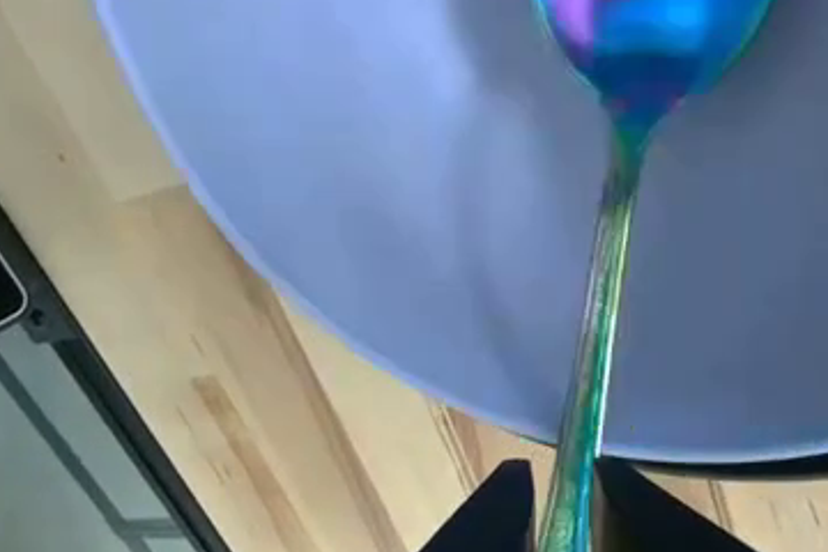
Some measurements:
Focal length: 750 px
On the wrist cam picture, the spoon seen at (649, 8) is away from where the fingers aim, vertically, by 2.7 inches up.
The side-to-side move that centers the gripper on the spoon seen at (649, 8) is 0.7 inches to the right.
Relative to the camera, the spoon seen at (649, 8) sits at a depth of 5.3 inches.
